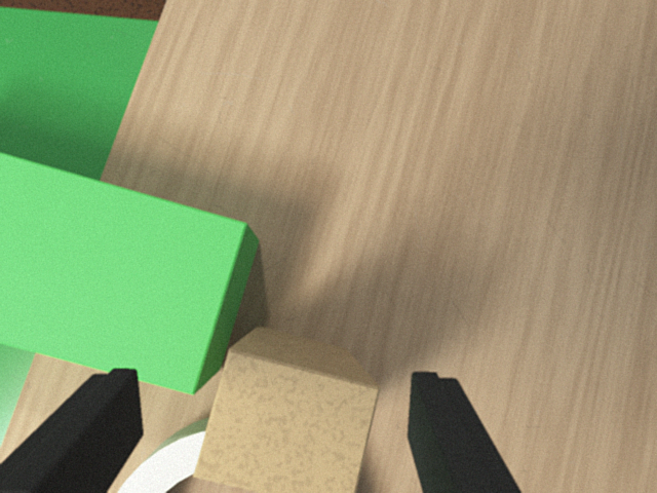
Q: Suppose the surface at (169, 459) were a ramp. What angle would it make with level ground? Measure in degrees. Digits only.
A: 0
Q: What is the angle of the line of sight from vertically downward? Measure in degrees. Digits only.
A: 8
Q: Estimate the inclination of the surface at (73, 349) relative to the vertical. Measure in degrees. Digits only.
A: 90
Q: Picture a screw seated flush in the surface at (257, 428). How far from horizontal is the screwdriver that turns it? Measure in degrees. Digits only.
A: 90
